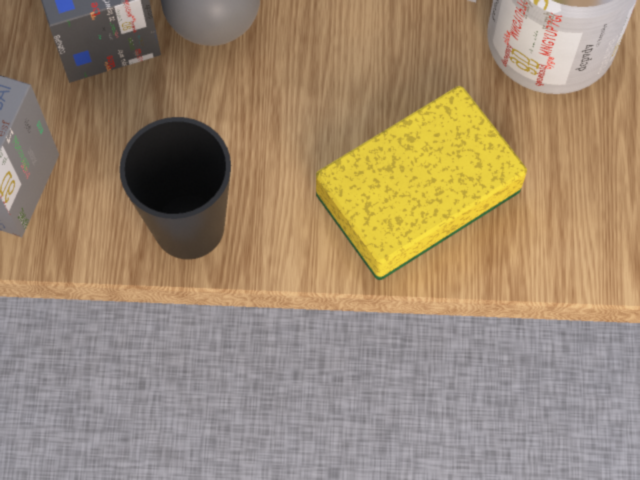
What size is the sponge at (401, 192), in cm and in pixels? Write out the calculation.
True size ≈ 11.8 cm
Edges: (341, 230), (497, 132)
Apparent size = √((497 − 341)² + (230 − 132)²) = 184 px
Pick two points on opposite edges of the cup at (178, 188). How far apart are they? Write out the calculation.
True size ≈ 6.3 cm
Edges: (139, 214), (229, 156)
Apparent size = √((229 − 139)² + (214 − 156)²) = 107 px
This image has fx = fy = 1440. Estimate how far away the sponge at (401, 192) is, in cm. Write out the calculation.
Depth = focal length × true size / apparent size = 1440 × 11.8 / 184 = 92.3 cm
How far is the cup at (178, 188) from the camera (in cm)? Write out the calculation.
Depth = focal length × true size / apparent size = 1440 × 6.3 / 107 = 84.8 cm
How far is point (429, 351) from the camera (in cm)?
160.9
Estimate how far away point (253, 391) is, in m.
1.59
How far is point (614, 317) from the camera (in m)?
0.93
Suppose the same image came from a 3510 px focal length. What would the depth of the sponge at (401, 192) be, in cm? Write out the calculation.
Depth = focal length × true size / apparent size = 3510 × 11.8 / 184 = 225.1 cm
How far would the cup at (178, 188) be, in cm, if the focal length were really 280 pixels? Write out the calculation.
Depth = focal length × true size / apparent size = 280 × 6.3 / 107 = 16.5 cm
